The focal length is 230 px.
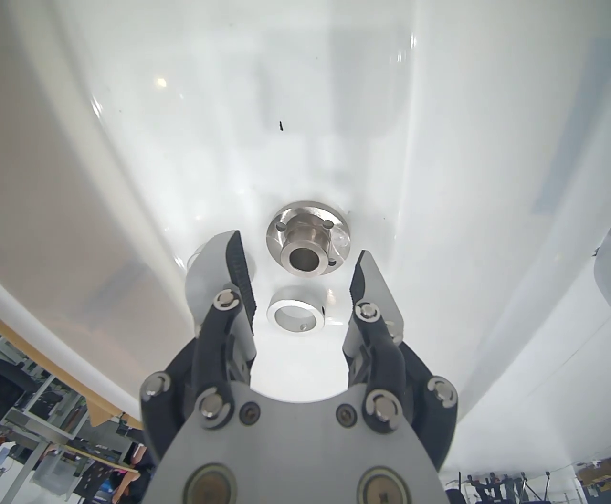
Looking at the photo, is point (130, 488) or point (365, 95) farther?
point (130, 488)

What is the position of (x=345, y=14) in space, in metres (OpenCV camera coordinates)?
(0.020, -0.102, 0.089)

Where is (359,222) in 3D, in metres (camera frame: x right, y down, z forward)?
(0.040, -0.021, 0.148)

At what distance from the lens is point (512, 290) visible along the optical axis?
0.162 meters

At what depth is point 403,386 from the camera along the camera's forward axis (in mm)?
66

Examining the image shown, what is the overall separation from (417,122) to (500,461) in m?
4.134

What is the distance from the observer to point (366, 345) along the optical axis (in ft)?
0.251

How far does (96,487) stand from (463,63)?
4781 mm

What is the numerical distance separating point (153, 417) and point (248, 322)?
4.1cm

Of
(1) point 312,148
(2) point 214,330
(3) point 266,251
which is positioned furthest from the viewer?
(3) point 266,251

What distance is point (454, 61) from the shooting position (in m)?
0.093

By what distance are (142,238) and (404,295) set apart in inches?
8.51

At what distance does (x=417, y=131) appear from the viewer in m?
0.112

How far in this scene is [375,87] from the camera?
0.341 feet

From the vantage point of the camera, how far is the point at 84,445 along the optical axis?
2.743 metres

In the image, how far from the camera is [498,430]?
185.7 cm

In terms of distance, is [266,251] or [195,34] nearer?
[195,34]

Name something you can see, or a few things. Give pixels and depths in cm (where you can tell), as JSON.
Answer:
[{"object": "plain ring collar", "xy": [296, 315]}, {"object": "metal flanged hub", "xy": [307, 241], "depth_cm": 13.3}]
